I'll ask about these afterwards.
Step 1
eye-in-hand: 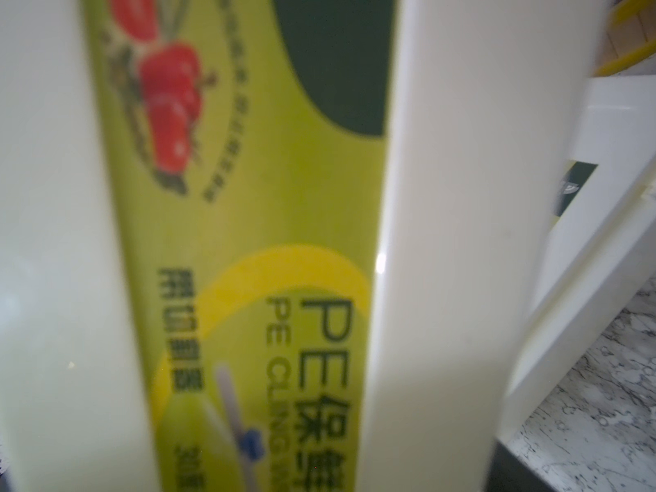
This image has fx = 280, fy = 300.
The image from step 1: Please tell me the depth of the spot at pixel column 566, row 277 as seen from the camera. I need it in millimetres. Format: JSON {"answer_mm": 213}
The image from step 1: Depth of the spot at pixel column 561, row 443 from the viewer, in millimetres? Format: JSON {"answer_mm": 253}
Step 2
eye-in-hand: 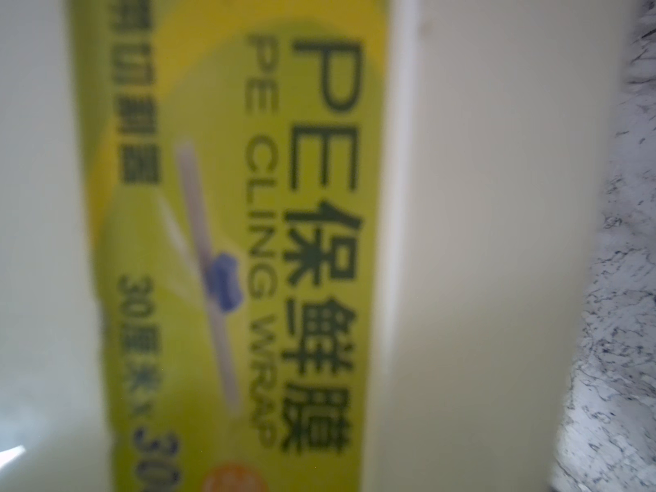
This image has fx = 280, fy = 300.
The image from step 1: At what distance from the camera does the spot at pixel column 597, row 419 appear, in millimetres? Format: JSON {"answer_mm": 242}
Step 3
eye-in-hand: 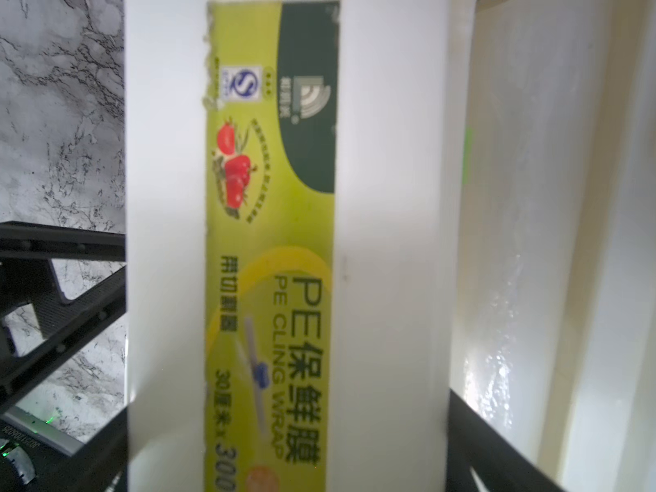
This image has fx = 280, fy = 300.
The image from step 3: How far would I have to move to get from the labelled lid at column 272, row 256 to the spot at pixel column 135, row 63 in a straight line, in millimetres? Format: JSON {"answer_mm": 50}
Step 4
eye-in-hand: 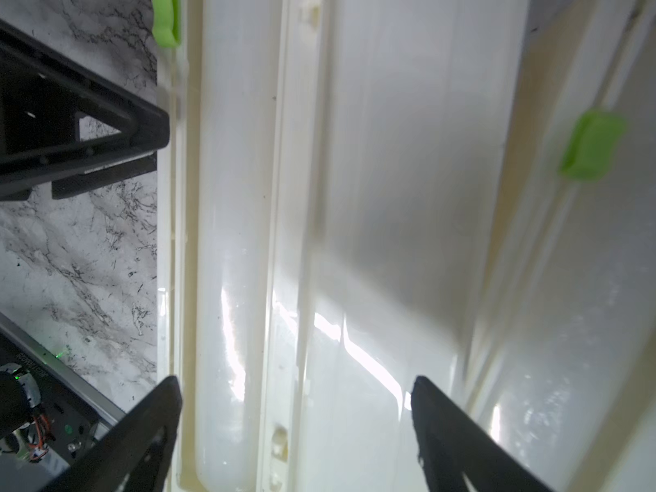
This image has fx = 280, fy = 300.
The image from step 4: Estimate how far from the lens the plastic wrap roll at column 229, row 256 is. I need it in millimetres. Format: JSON {"answer_mm": 143}
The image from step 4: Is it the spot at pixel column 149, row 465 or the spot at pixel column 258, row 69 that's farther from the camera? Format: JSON {"answer": "spot at pixel column 258, row 69"}
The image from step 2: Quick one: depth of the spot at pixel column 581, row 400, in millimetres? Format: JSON {"answer_mm": 218}
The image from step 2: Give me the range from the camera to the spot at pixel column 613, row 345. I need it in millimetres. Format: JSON {"answer_mm": 211}
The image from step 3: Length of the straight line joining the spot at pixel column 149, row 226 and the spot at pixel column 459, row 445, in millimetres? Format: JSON {"answer_mm": 97}
